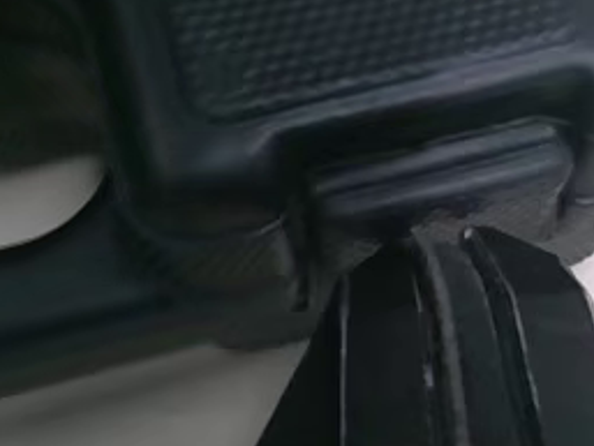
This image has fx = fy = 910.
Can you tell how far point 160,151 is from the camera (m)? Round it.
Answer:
0.08 meters
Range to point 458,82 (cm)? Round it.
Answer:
8 centimeters
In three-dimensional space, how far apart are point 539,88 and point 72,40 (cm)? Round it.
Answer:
5 centimeters
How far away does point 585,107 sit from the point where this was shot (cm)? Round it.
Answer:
8 centimeters
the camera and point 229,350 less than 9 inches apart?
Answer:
Yes
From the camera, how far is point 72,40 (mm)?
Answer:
99 millimeters
